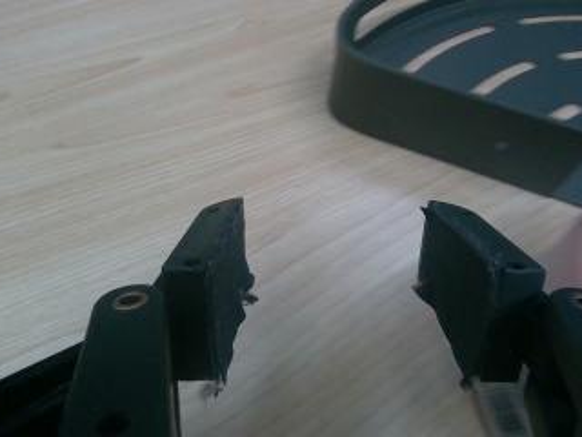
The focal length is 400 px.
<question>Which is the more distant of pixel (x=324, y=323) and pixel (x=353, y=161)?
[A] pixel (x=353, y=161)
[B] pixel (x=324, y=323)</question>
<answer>A</answer>
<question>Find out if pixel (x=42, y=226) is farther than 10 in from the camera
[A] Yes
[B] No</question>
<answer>B</answer>
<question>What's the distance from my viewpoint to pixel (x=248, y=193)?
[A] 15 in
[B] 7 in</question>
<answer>B</answer>
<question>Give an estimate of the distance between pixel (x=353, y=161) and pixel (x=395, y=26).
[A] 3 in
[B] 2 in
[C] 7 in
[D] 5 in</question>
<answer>D</answer>
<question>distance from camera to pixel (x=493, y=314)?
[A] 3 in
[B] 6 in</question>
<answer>A</answer>
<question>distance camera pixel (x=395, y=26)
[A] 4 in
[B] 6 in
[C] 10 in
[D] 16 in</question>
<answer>C</answer>
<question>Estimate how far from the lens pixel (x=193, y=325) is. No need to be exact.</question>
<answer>3 in</answer>
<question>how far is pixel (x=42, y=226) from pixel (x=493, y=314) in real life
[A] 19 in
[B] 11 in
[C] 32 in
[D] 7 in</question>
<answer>D</answer>
